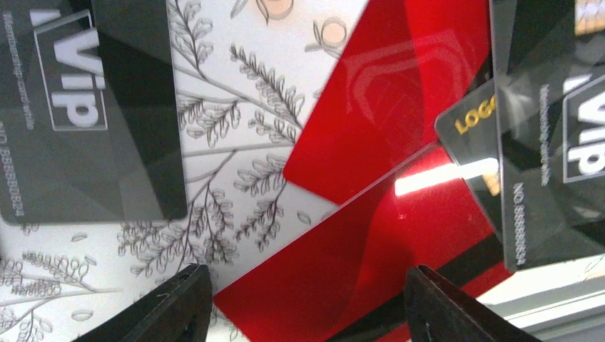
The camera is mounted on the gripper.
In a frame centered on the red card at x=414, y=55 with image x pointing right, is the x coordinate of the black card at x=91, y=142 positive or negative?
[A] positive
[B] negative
B
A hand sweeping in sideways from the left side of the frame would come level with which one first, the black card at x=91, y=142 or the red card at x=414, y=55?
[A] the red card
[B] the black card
B
